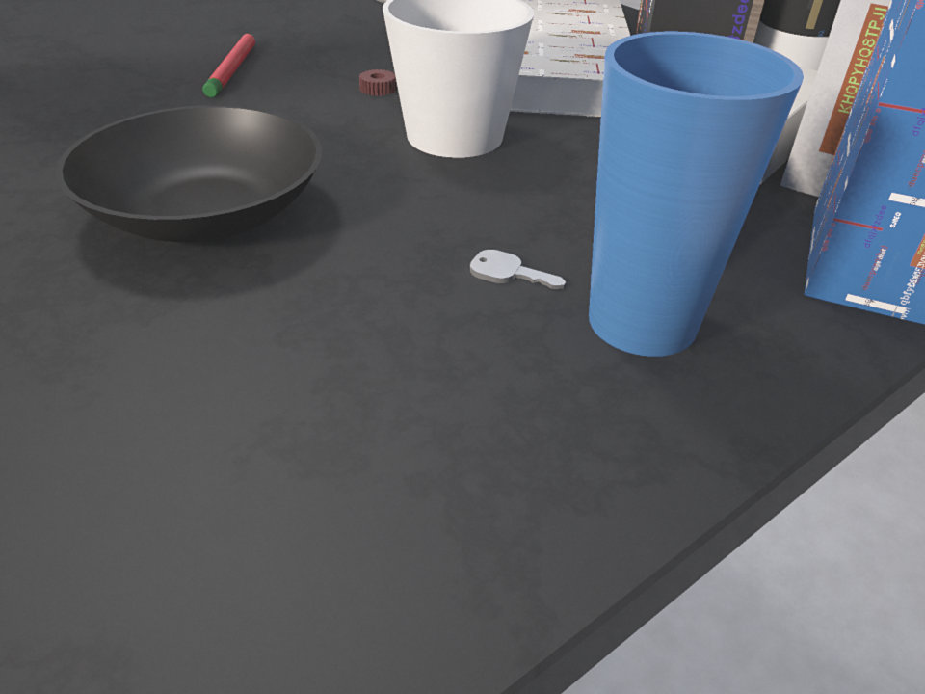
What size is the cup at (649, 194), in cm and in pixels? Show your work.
Real size ≈ 12.2 cm
Edges: (593, 329), (717, 35)
Size in the image = √((717 − 593)² + (329 − 35)²) = 319 px
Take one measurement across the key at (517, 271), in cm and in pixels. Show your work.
Real size ≈ 4.5 cm
Edges: (472, 260), (564, 283)
Size in the image = √((564 − 472)² + (283 − 260)²) = 95 px
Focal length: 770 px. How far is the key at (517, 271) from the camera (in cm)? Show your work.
Depth = focal length × real size ÷ size in the image = 770 × 4.5 ÷ 95 = 36.5 cm
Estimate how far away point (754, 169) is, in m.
0.263
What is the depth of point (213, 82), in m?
0.506
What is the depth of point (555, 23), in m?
0.581
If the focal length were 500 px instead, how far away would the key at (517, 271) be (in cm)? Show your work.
Depth = focal length × real size ÷ size in the image = 500 × 4.5 ÷ 95 = 23.7 cm
